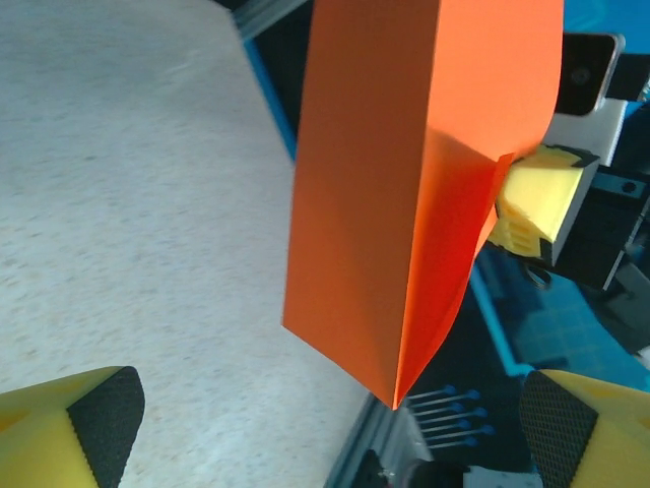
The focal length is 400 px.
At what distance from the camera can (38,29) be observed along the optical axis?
0.34 metres

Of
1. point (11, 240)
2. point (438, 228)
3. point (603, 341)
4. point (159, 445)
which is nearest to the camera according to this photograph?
point (438, 228)

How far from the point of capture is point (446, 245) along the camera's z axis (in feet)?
0.46

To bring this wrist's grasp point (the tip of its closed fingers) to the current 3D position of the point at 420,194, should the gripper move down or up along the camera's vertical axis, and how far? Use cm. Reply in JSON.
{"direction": "up", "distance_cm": 5.0}

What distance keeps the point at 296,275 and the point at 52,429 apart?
3.84 inches

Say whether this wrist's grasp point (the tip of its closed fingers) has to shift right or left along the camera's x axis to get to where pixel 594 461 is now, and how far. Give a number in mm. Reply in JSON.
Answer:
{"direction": "right", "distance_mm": 46}

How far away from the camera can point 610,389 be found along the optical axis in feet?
0.25

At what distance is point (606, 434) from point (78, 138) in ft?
1.31

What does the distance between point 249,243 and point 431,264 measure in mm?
394

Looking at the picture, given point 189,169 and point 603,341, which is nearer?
point 189,169

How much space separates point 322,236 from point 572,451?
9.5 cm

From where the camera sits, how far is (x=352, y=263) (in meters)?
0.14

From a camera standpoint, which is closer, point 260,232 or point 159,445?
point 159,445

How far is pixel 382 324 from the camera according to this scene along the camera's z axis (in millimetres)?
140

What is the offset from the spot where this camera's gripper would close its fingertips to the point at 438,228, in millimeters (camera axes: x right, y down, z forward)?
(37, -39, 42)

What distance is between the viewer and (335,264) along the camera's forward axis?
144 millimetres

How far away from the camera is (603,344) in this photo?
0.64m

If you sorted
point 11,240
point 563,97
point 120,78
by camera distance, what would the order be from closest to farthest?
point 563,97 < point 11,240 < point 120,78

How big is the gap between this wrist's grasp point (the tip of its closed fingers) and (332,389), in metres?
0.50

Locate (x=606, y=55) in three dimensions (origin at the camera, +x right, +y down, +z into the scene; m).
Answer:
(0.145, -0.096, 0.201)

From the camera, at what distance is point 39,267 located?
277 mm

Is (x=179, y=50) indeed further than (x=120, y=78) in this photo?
Yes

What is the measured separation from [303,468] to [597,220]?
1.298 feet

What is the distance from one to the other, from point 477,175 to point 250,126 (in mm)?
528

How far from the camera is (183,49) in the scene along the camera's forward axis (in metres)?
0.53

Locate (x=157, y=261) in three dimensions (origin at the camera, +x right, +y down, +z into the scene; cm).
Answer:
(-15.7, 1.7, 37.1)

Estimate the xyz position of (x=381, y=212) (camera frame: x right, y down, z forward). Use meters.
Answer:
(0.019, -0.010, 0.131)
